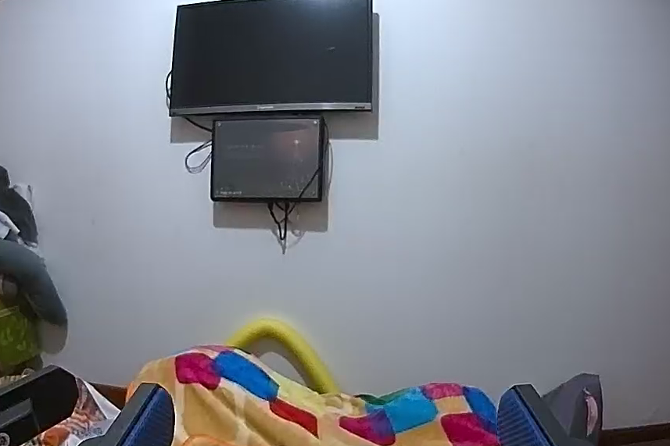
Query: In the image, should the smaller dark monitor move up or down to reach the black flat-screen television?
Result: Up
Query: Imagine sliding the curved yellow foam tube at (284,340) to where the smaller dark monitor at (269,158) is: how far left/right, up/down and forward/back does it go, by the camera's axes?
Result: Left: 1.8 inches, then up: 24.9 inches, then back: 4.0 inches
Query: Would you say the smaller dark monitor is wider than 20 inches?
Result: No
